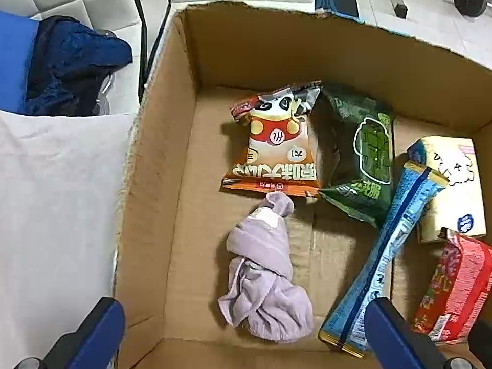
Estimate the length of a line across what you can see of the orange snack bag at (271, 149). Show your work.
Real span: about 7.3 cm
Edges: (271, 93), (271, 190)
Span in the image = 190 - 93 = 97 px
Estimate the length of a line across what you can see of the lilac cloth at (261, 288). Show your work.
Real span: about 8.4 cm
Edges: (249, 216), (271, 340)
Span in the image = sqrt((271 - 249)^2 + (340 - 216)^2) = 126 px
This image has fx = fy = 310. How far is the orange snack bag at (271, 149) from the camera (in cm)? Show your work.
Distance = focal length * real span / span in the image = 310 * 7.3 / 97 = 23.3 cm
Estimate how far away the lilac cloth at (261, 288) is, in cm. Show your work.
Distance = focal length * real span / span in the image = 310 * 8.4 / 126 = 20.7 cm
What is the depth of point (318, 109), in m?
0.261
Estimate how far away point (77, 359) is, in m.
0.072
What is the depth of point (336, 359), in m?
0.206
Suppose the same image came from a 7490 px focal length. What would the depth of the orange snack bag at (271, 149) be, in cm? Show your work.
Distance = focal length * real span / span in the image = 7490 * 7.3 / 97 = 563.7 cm
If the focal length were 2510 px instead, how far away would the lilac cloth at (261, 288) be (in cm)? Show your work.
Distance = focal length * real span / span in the image = 2510 * 8.4 / 126 = 167.3 cm
